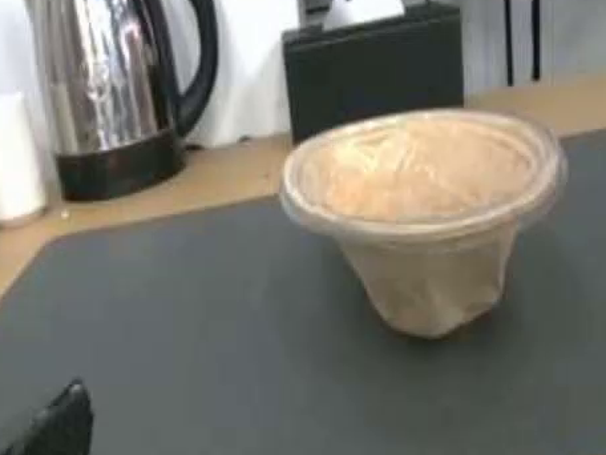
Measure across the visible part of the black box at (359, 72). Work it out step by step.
Real size ≈ 19.6 cm
Edge pixels: (288, 87), (461, 53)
Size in the image = √((461 − 288)² + (87 − 53)²) = 176 px
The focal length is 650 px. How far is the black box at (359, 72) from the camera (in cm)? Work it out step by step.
Distance = focal length × real size / size in the image = 650 × 19.6 / 176 = 72.4 cm
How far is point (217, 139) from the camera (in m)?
0.856
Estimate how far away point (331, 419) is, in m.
0.309
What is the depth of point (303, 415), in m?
0.315
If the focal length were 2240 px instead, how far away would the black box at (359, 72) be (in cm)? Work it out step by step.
Distance = focal length × real size / size in the image = 2240 × 19.6 / 176 = 249.5 cm
